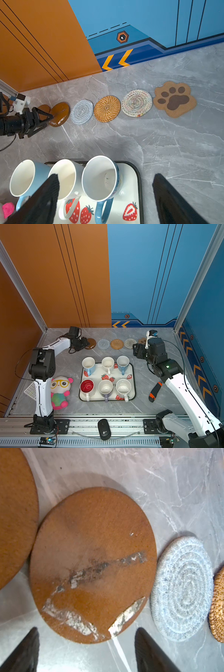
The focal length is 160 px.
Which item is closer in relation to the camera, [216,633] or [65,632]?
[65,632]

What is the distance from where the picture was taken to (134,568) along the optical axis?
0.138m

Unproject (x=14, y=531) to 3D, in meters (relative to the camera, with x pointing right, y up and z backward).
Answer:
(-0.056, 0.015, -0.082)

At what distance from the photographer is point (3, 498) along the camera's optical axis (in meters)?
0.076

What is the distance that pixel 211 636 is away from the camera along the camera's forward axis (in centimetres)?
25.0

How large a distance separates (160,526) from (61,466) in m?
0.109

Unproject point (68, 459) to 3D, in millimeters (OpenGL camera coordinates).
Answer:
(-31, 67, -105)

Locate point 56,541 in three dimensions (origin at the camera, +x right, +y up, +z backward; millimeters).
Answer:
(-36, 11, -96)

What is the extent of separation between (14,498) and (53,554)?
3.8 cm

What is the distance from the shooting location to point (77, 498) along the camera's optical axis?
0.330ft

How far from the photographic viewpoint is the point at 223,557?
0.808 ft

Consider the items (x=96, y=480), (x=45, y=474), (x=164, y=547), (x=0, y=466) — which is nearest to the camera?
(x=0, y=466)

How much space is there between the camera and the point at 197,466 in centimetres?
19.3

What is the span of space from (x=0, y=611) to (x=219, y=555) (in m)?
0.261

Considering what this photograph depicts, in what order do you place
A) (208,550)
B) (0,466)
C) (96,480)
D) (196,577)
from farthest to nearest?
(208,550) > (196,577) > (96,480) > (0,466)

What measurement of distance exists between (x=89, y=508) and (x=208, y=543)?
178mm

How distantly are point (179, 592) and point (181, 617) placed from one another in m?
0.027

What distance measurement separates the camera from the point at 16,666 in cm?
6.4

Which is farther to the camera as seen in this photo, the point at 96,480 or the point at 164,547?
the point at 164,547

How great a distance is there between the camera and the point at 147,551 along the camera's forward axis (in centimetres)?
14.4

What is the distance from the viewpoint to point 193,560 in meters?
0.196

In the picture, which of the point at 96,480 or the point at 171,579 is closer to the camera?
the point at 96,480

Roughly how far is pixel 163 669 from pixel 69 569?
2.70 inches
